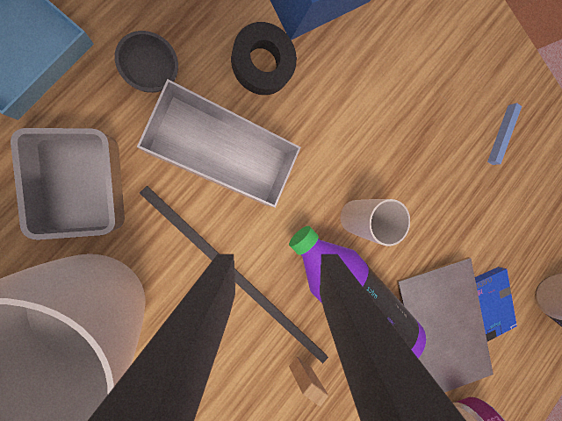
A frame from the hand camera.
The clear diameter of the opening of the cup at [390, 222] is 4.4 centimeters.
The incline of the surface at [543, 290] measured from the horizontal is 90 deg.
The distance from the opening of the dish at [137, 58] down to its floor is 1.2 centimeters.
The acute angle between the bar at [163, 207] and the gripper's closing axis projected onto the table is 46 deg.
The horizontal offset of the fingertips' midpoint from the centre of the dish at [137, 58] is 18.5 centimeters.
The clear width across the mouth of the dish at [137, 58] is 4.9 centimeters.
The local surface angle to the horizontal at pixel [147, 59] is 0 deg.
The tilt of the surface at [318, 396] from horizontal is 1 deg.
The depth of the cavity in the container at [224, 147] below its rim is 4.3 centimeters.
